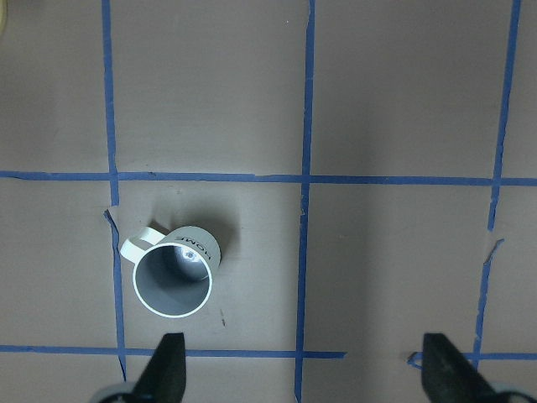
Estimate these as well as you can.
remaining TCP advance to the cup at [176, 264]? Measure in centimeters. 34.0 centimeters.
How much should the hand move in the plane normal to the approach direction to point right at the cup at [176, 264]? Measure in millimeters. 135 millimeters left; 58 millimeters down.
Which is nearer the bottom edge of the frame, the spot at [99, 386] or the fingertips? The spot at [99, 386].
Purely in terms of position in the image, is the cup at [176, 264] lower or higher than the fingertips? Higher.
